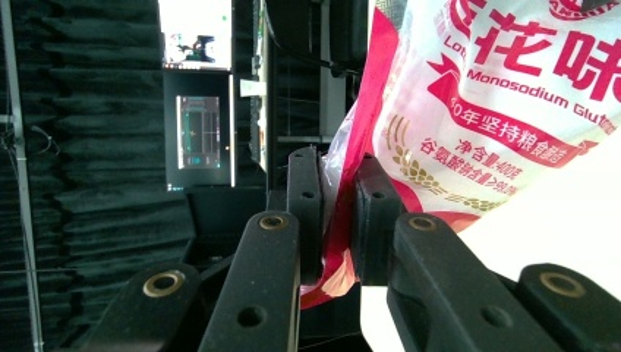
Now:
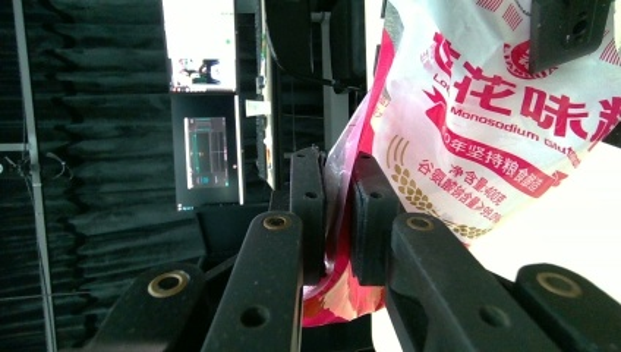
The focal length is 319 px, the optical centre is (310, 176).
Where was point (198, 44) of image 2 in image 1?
[193, 19]
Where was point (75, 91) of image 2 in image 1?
[63, 63]
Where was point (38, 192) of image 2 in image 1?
[23, 167]
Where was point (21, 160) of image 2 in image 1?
[4, 133]
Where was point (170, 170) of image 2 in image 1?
[161, 150]
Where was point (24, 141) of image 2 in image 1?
[7, 113]
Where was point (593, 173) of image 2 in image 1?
[613, 151]
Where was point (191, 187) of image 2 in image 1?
[181, 167]
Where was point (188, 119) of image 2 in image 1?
[180, 97]
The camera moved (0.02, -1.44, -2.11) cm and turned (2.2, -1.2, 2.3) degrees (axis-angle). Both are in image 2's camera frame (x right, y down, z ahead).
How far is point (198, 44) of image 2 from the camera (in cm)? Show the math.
In image 1: (193, 19)
Lens distortion: small
With the camera's turn undone = (193, 19) rotated by (-2.2, 1.2, -2.3) degrees = (197, 40)
Shift in y = 40 - 44 = -4 px, too small to triangulate
Estimated depth ≈ 170.2 cm
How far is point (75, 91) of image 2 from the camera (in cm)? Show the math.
In image 1: (63, 63)
Lens distortion: small
With the camera's turn undone = (63, 63) rotated by (-2.2, 1.2, -2.3) degrees = (72, 88)
Shift in x = 72 - 75 = -3 px, too small to triangulate
Estimated depth ≈ 201.8 cm
